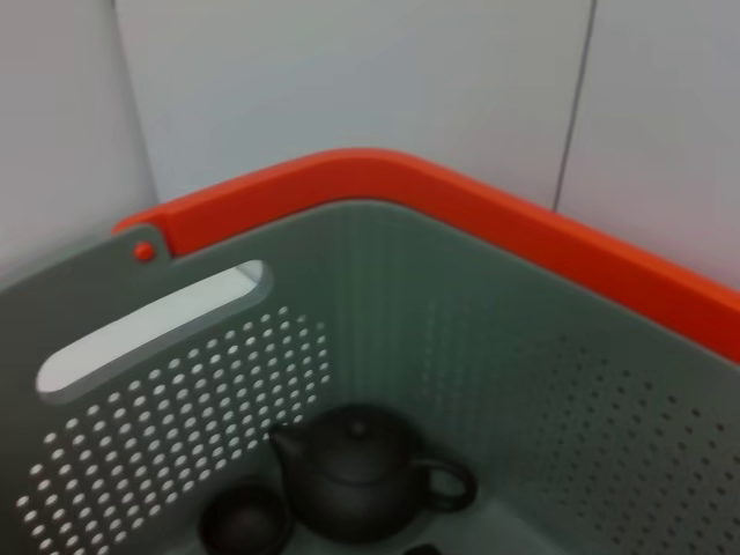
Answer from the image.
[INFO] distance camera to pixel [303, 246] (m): 0.353
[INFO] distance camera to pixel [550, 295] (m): 0.313
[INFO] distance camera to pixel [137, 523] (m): 0.368
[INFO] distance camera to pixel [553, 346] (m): 0.325
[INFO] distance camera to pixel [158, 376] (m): 0.334
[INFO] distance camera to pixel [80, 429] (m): 0.314
